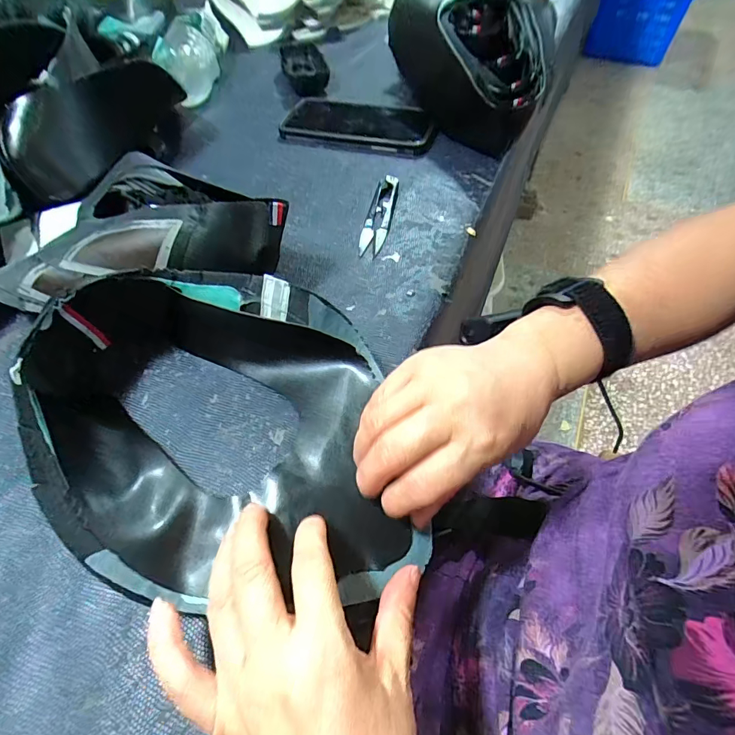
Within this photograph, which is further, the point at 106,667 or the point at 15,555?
the point at 15,555

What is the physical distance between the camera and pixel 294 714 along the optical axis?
0.149 meters

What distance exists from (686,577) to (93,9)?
733 mm

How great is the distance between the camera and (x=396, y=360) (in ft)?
0.962

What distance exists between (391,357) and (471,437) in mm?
118

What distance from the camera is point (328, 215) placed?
389mm

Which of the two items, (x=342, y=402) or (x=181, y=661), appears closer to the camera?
(x=181, y=661)

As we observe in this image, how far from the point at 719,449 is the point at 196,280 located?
274 mm

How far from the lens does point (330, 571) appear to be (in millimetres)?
180

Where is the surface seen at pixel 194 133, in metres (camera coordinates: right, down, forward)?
(-0.203, -0.274, 0.504)

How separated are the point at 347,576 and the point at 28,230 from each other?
0.354 metres

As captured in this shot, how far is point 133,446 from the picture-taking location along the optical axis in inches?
9.73

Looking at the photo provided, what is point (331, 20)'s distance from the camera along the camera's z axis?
0.683 metres

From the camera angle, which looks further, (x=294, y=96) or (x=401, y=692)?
(x=294, y=96)

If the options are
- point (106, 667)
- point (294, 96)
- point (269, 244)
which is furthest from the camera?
point (294, 96)

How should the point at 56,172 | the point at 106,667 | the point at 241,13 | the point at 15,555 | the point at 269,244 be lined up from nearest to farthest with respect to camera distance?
the point at 106,667
the point at 15,555
the point at 269,244
the point at 56,172
the point at 241,13

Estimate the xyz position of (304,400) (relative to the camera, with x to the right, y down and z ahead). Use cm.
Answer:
(-3.9, 2.0, 26.5)

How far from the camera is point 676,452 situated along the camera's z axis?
193 mm

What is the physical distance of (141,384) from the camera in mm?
286

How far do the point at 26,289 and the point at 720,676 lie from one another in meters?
0.407

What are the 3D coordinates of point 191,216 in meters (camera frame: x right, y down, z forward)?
(-0.112, -0.096, 0.274)

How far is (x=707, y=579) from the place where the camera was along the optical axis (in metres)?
0.151

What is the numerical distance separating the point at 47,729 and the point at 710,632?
0.262m
